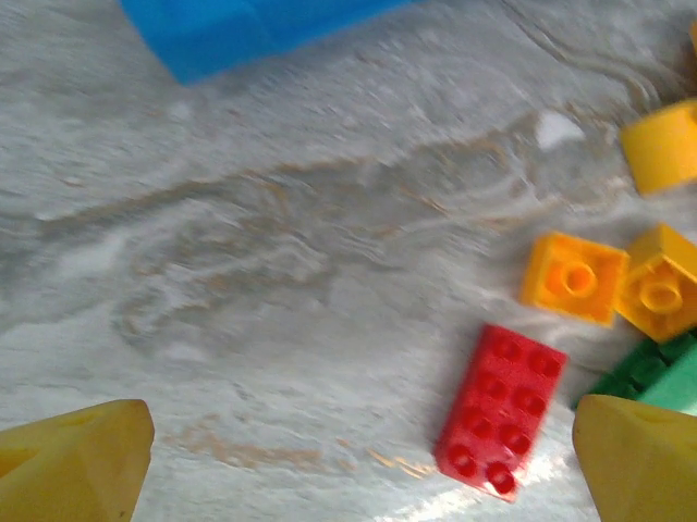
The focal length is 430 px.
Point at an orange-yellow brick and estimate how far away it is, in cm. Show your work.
Location: (574, 274)
Opposite edges: (564, 313), (585, 240)
Size in pixels = √((585 − 564)² + (313 − 240)²) = 76 px
Physical size ≈ 3.1 cm
Distance from the camera = focal length × physical size / size in pixels = 430 × 3.1 / 76 = 17.5 cm
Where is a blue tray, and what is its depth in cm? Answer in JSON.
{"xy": [202, 38], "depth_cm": 16.1}
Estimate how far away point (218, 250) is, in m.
0.200
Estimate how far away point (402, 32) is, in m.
0.206
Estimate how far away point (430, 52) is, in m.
0.204
